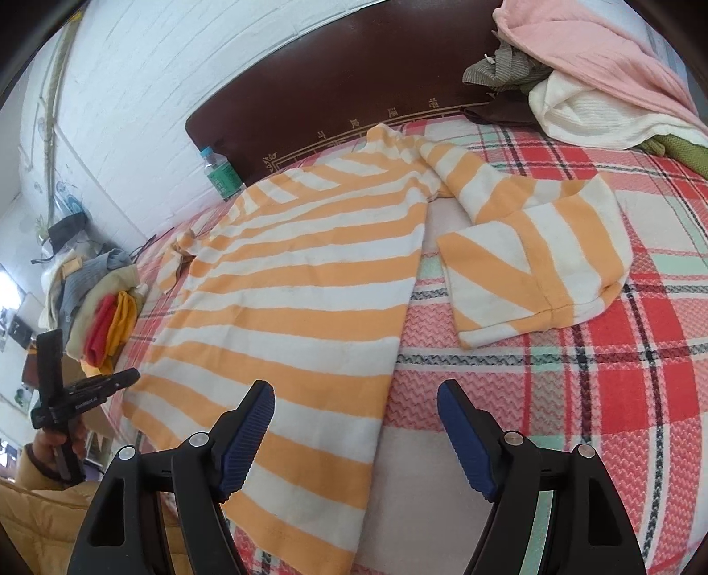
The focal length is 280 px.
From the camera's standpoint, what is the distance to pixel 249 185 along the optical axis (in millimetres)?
628

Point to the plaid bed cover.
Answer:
(623, 355)

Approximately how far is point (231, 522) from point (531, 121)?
476 millimetres

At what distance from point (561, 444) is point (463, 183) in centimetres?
20.1

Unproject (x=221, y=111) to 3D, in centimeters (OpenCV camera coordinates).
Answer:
(-28.9, -39.7, 46.7)

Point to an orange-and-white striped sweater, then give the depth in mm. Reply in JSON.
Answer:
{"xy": [287, 288], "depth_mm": 248}

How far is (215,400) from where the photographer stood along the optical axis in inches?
7.69

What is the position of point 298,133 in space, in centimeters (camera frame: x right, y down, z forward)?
(-11.4, -31.8, 49.4)

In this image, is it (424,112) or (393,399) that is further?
(424,112)

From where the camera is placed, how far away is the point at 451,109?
14.97 inches

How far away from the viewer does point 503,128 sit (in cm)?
27.6

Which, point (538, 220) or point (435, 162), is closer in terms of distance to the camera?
point (538, 220)

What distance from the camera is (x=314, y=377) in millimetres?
172

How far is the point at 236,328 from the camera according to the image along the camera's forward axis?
24.2 cm

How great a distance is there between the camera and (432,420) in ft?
0.406

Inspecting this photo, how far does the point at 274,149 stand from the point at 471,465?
2.055ft

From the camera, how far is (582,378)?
3.88 inches

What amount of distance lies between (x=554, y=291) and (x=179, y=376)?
0.330 meters

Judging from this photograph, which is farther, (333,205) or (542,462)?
(333,205)
